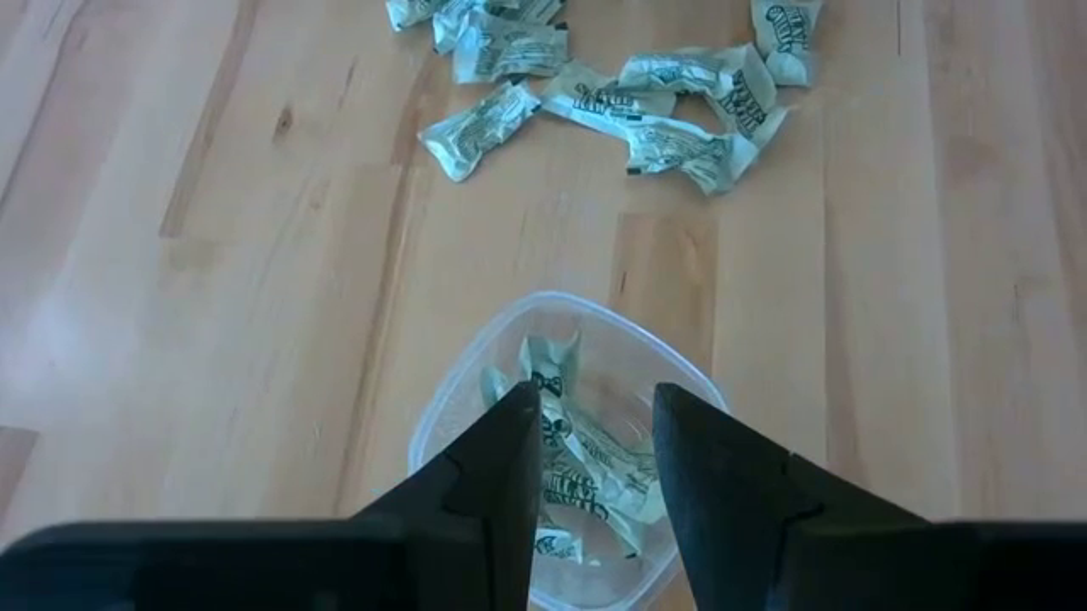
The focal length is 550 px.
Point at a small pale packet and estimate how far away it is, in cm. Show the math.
Position in the image: (673, 145)
Opposite edges: (629, 144), (745, 169)
Size in the image = √((745 − 629)² + (169 − 144)²) = 119 px
Physical size ≈ 5.1 cm
Depth = focal length × physical size / size in the image = 550 × 5.1 / 119 = 23.6 cm
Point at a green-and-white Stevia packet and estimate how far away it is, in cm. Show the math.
Position in the image: (503, 48)
Opposite edges: (456, 47), (566, 47)
Size in the image = 566 − 456 = 110 px
Physical size ≈ 5.3 cm
Depth = focal length × physical size / size in the image = 550 × 5.3 / 110 = 26.5 cm
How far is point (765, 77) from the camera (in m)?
0.246
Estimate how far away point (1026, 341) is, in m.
0.209
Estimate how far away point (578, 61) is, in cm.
26.5
